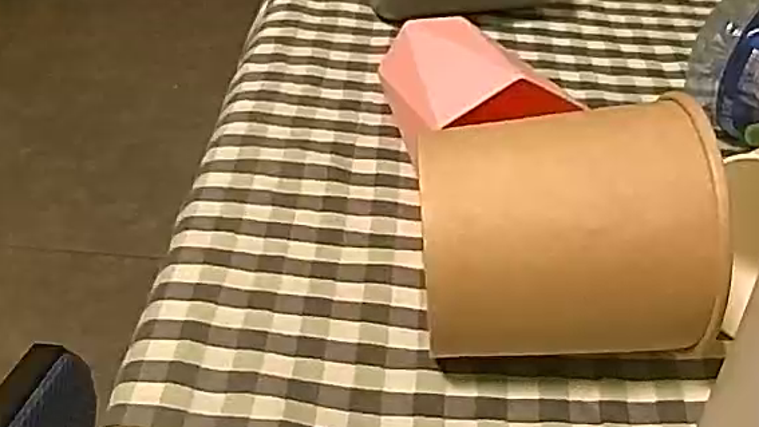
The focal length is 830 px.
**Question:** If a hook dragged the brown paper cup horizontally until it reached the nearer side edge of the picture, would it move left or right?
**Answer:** right

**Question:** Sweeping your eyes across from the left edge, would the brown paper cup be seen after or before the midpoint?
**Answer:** after

